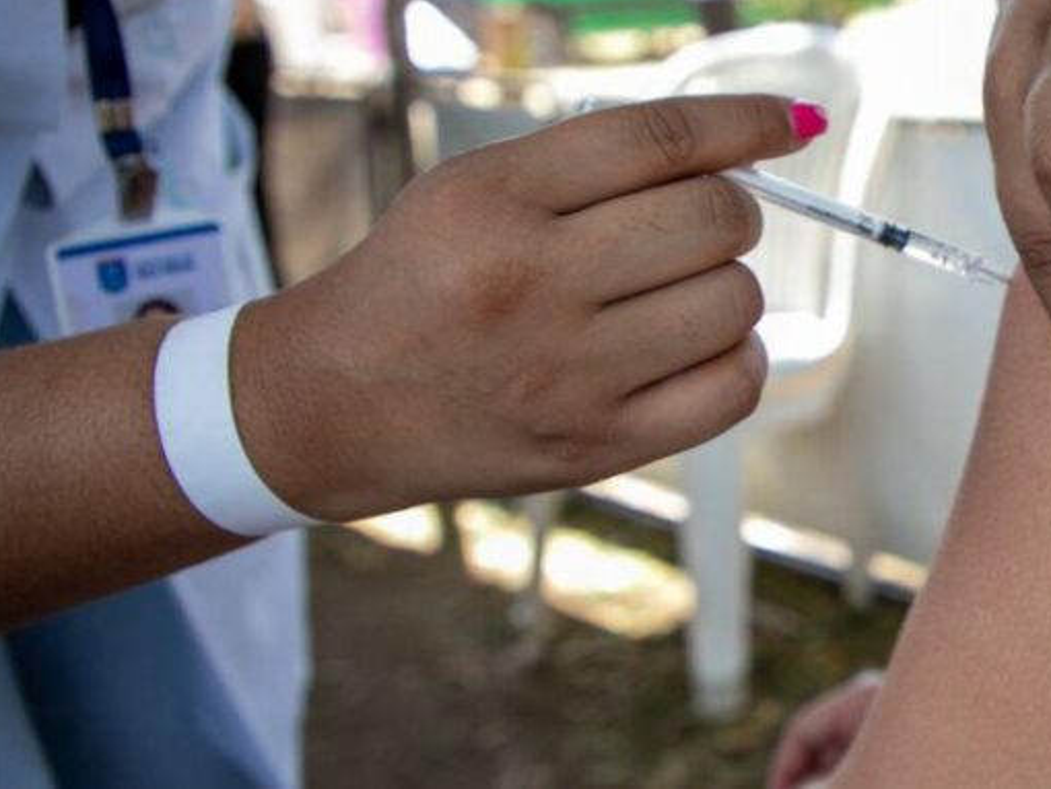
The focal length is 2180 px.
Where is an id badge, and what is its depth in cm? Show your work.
Pixel: (139, 272)
Endpoints: (52, 287), (223, 260)
Apparent size = √((223 - 52)² + (287 - 260)²) = 173 px
Actual size ≈ 5.5 cm
Depth = focal length × actual size / apparent size = 2180 × 5.5 / 173 = 69.3 cm
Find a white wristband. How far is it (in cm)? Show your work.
Pixel: (211, 431)
Endpoints: (176, 326), (248, 536)
Apparent size = √((248 - 176)² + (536 - 326)²) = 222 px
Actual size ≈ 5.1 cm
Depth = focal length × actual size / apparent size = 2180 × 5.1 / 222 = 50.1 cm
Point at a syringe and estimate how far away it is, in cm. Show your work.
Pixel: (868, 227)
Endpoints: (722, 172), (1010, 279)
Apparent size = √((1010 - 722)² + (279 - 172)²) = 307 px
Actual size ≈ 8.0 cm
Depth = focal length × actual size / apparent size = 2180 × 8.0 / 307 = 56.8 cm
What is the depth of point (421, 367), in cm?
47.7
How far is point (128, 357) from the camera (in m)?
0.511
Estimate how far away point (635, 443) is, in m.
0.495
